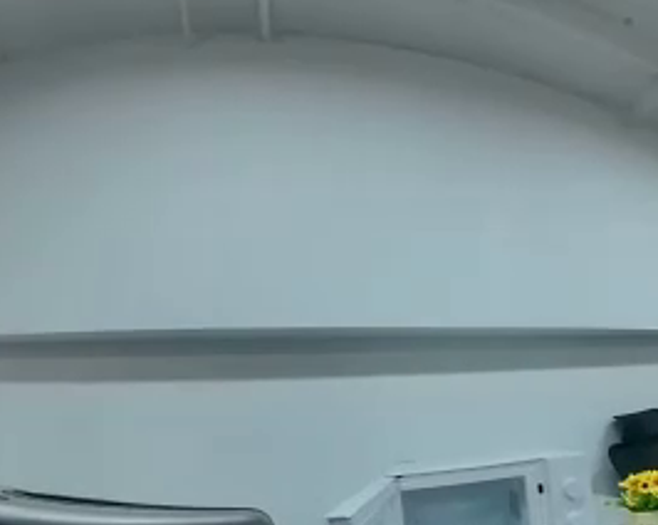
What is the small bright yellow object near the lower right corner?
It appears to be a bunch of yellow flowers with darker centres.

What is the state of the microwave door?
Open

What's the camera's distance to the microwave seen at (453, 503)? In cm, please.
Roughly 85 cm.

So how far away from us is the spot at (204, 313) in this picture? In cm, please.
Maybe 140 cm.

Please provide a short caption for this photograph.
A pale wall with a long horizontal ledge rises above several items along the lower edge of the view.

